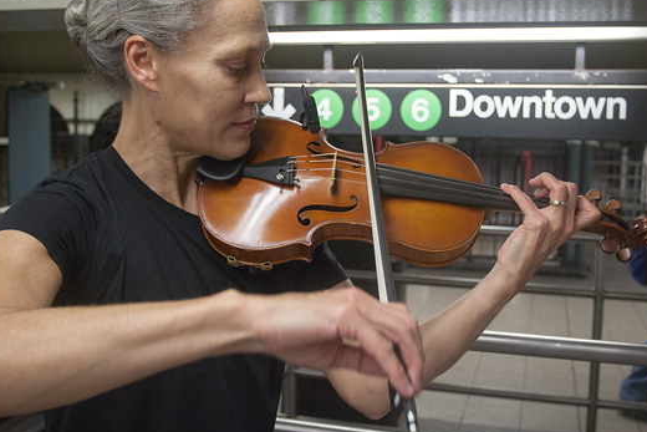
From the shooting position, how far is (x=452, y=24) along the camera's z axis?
2.32 metres

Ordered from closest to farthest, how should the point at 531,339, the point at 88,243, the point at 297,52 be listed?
the point at 88,243 < the point at 531,339 < the point at 297,52

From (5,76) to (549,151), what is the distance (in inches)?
232

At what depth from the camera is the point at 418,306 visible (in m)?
6.68

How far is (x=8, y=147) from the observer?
511 centimetres

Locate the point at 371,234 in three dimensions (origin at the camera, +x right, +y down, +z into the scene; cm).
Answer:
(9, 3, 118)

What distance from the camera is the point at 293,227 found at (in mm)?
1091

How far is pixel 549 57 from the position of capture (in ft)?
12.3

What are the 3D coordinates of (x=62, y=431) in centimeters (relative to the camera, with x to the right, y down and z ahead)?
(-38, 31, 94)

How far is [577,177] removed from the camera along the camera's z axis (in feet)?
23.8

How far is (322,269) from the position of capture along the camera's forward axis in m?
1.09

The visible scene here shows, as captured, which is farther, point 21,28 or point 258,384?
point 21,28

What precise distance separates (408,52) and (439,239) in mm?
2913

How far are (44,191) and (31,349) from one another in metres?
0.30

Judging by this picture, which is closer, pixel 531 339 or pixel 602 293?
pixel 531 339

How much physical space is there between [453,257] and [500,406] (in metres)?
3.21

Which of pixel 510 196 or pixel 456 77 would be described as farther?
pixel 456 77

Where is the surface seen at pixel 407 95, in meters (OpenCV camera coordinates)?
(0.36, -0.52, 2.69)

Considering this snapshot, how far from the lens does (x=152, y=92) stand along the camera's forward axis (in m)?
0.92

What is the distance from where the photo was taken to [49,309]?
643 mm

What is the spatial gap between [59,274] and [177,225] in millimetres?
215

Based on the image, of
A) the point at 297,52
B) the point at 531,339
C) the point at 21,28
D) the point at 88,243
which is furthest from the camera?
the point at 297,52

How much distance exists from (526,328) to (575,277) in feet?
11.8
